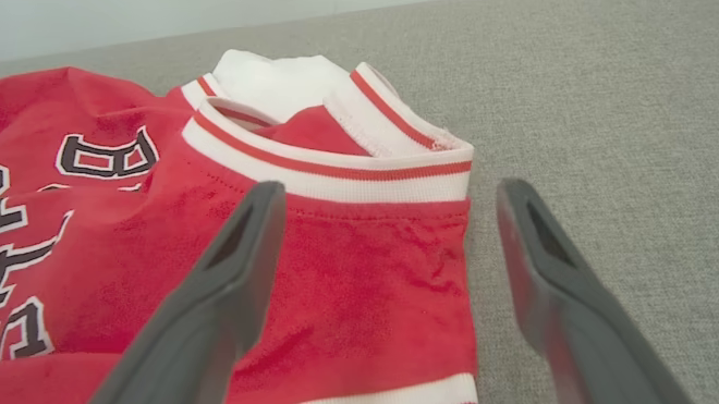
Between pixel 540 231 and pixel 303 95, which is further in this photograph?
pixel 303 95

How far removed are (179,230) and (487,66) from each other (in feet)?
0.619

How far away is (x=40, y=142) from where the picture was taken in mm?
273

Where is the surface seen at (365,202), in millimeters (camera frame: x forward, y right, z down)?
(170, 2, 0)

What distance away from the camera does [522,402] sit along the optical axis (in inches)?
6.44

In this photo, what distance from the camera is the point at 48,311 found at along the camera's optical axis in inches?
7.26

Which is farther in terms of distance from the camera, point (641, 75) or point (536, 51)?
point (536, 51)

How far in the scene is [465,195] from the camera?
0.572ft

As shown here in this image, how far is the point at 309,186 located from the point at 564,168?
0.369 feet

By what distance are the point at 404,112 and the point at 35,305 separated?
13.8cm

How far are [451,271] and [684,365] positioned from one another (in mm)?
75

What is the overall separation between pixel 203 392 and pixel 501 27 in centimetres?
30.2

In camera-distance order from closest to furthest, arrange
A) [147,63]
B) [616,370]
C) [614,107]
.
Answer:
[616,370] → [614,107] → [147,63]

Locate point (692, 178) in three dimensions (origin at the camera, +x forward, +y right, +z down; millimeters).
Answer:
(203, 133, -9)

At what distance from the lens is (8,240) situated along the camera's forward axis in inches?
8.69

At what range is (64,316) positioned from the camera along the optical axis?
183 mm

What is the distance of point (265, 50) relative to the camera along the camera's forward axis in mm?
362

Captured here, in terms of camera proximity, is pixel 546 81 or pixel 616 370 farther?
pixel 546 81

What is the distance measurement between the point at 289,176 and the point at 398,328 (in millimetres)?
59

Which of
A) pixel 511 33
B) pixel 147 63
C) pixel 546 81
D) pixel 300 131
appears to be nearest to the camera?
pixel 300 131

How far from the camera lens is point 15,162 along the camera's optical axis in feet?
0.858

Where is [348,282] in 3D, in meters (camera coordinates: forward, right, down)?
(0.176, -0.003, 0.025)

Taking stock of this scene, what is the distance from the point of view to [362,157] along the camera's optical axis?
0.169m
